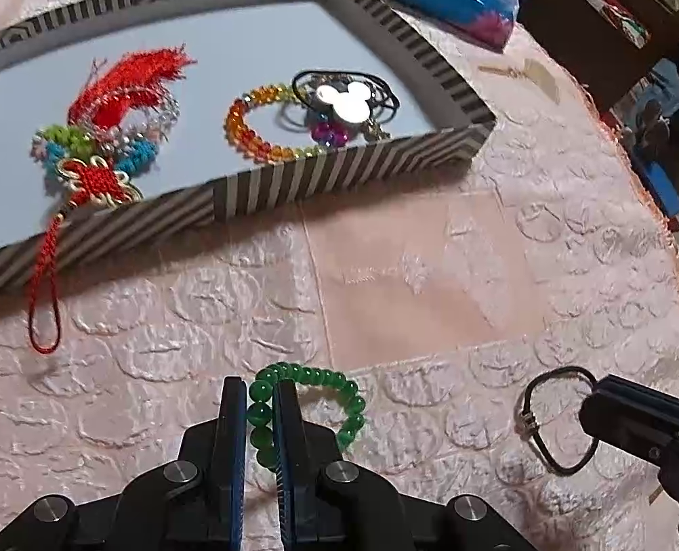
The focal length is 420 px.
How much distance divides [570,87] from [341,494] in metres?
0.467

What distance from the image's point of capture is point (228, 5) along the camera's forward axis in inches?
11.80

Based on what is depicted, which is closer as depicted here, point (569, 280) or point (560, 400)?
point (560, 400)

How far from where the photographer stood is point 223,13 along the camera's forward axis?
0.294 m

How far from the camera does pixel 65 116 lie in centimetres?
21.4

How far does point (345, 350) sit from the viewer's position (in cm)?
19.0

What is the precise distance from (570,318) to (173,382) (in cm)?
22.8

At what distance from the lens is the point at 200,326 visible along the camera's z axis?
0.179 meters

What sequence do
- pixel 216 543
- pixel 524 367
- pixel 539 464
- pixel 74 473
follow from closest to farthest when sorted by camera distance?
pixel 216 543
pixel 74 473
pixel 539 464
pixel 524 367

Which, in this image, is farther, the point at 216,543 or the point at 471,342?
the point at 471,342

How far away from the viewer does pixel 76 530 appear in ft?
0.177

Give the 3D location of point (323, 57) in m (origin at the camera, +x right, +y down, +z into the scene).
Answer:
(-0.005, -0.163, 0.285)

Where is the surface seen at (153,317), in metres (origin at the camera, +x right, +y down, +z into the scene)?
(-0.083, 0.019, 0.175)

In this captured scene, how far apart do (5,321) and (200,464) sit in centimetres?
15.2

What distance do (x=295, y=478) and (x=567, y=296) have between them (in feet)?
0.741

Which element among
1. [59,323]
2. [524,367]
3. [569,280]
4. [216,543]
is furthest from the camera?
[569,280]

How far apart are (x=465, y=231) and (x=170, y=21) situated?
27.6cm

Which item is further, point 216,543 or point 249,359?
point 249,359

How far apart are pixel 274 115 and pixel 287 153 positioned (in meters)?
0.039

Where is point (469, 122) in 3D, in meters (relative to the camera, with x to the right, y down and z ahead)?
(0.090, -0.101, 0.259)

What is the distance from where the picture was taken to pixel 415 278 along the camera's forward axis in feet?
0.706

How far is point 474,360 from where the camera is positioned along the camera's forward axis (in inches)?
8.01

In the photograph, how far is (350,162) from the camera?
0.207m
